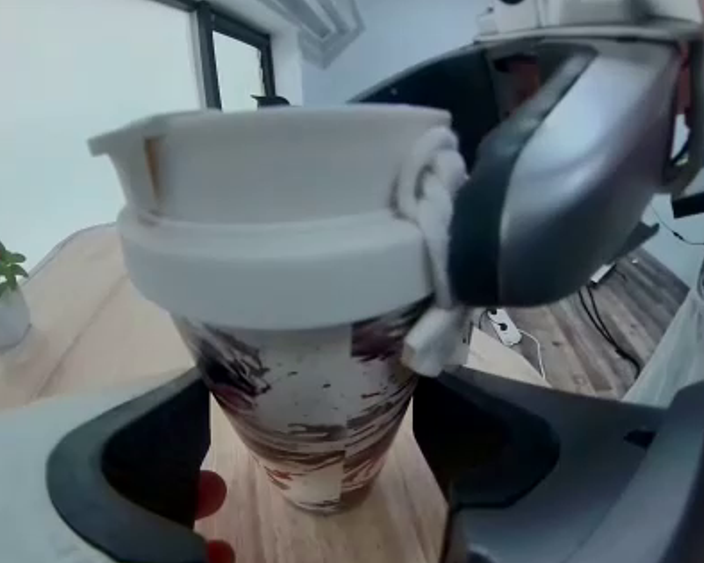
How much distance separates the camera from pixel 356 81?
8.380 feet

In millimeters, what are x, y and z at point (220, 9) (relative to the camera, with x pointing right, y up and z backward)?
(-781, 1723, -1056)

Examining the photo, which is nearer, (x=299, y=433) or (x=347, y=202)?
(x=347, y=202)

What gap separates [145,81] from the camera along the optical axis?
0.83 m

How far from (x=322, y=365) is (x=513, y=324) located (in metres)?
1.46

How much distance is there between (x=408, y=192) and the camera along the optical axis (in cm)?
5.2

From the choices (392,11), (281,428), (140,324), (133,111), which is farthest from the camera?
(392,11)

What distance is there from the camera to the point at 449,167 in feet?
0.18

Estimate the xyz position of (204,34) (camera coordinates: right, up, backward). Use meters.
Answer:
(-0.824, 1.438, -1.022)

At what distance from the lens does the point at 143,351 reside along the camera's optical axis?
23.1 centimetres

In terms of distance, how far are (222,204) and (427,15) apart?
11.747 feet

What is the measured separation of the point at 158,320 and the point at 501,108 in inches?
14.55

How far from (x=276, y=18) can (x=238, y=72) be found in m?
0.52

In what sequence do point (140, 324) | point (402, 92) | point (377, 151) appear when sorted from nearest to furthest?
point (377, 151)
point (402, 92)
point (140, 324)

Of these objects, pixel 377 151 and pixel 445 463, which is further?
pixel 445 463

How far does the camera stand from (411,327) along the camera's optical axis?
0.220ft

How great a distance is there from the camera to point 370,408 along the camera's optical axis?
84mm

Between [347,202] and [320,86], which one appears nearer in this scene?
[347,202]

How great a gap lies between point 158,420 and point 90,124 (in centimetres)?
130.5

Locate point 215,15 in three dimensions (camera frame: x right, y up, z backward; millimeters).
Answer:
(-805, 1661, -1047)

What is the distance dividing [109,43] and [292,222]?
58.98 inches

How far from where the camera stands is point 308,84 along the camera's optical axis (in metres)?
2.05

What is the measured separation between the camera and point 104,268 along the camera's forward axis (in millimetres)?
361
